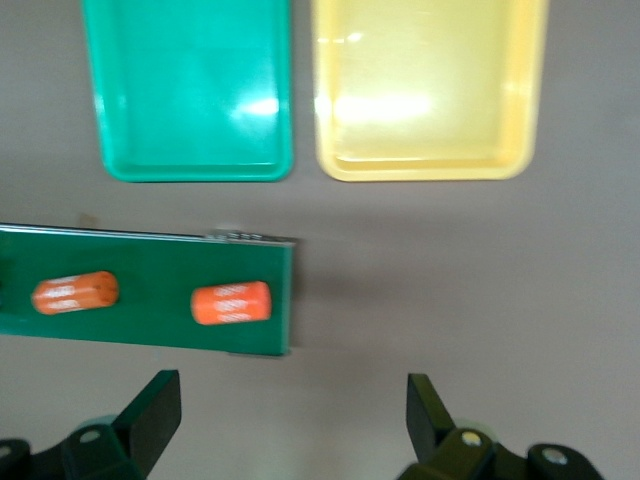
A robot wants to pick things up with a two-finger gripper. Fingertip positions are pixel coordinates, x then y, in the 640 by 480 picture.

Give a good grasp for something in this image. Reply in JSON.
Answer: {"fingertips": [[69, 268], [82, 314]]}

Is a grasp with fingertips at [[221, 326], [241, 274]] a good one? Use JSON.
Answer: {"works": true}

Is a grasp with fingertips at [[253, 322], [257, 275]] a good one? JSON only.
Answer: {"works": true}

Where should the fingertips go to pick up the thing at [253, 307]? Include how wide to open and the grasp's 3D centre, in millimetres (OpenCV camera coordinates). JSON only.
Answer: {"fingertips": [[228, 277], [237, 325]], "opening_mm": 66, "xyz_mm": [-115, 77, 496]}

